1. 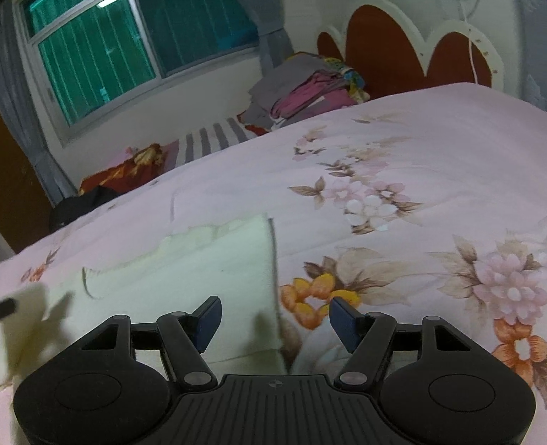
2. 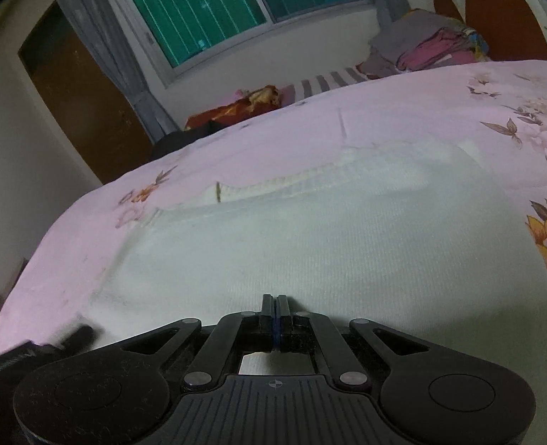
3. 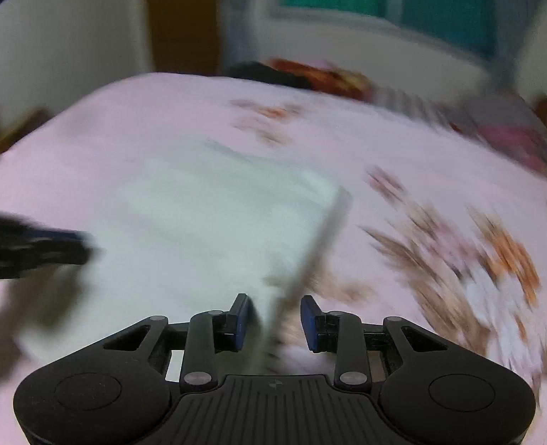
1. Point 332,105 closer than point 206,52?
yes
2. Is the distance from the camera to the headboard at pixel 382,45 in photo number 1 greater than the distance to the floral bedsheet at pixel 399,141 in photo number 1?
yes
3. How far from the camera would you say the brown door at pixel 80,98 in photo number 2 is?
Roughly 162.8cm.
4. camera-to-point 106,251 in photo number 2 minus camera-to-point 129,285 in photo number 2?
Point 106,251 in photo number 2 is 8.9cm farther back.
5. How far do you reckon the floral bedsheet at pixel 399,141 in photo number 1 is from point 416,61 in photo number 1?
Close to 84.9cm.
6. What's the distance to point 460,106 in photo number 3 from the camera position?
Estimated at 120.9cm.
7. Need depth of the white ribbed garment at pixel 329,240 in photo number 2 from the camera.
Depth: 18.3cm.
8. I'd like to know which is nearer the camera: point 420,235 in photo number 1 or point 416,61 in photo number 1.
That's point 420,235 in photo number 1.
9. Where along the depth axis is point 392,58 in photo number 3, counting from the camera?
Roughly 137.3cm.
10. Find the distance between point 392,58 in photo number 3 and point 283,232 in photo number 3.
It comes to 180.8cm.
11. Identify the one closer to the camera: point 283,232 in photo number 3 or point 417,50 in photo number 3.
Point 283,232 in photo number 3 is in front.
